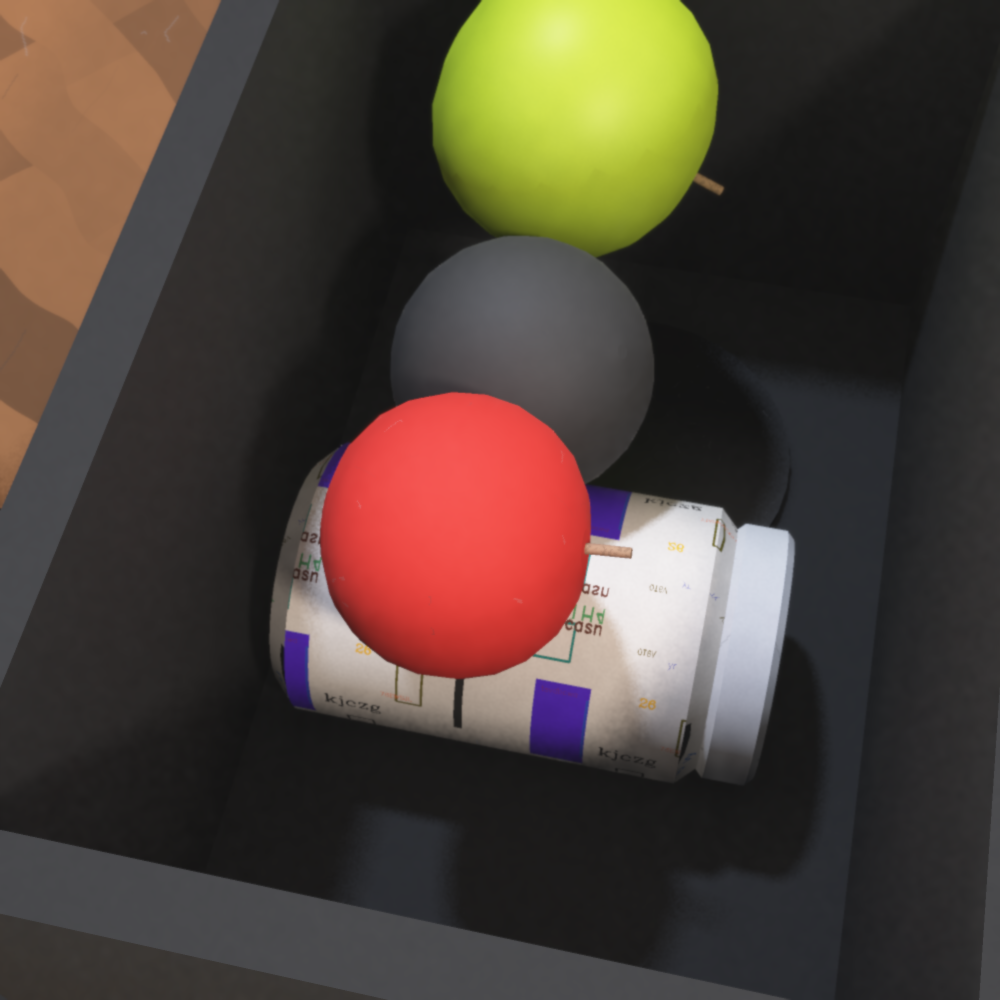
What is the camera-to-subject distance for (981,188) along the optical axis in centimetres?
40.4

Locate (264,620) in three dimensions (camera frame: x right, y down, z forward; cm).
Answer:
(-6.7, 3.4, 44.6)

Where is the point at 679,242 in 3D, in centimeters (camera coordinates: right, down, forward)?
(6.0, -8.6, 51.8)

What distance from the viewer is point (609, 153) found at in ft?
1.234

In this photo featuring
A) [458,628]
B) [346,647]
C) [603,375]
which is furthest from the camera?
[346,647]

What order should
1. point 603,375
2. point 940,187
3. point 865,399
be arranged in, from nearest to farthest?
point 603,375 < point 940,187 < point 865,399

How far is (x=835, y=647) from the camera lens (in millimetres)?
459

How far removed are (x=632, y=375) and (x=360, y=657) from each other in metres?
0.100

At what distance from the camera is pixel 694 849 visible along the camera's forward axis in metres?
0.430

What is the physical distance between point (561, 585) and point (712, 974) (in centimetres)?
14.4

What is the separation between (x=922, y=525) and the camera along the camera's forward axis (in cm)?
40.2

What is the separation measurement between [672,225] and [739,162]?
3.9cm

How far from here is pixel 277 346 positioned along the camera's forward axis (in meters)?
0.410

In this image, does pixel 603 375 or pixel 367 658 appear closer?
pixel 603 375

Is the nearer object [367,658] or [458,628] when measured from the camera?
[458,628]

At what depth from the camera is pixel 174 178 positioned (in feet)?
1.103

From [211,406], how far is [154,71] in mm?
272

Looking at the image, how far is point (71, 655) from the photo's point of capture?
30.8 cm

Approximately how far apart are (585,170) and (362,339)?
14.4 cm

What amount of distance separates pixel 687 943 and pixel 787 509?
5.46 inches

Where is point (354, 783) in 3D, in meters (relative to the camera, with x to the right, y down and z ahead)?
(-0.041, 0.080, 0.442)

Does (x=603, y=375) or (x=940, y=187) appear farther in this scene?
(x=940, y=187)

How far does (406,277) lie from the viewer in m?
0.531
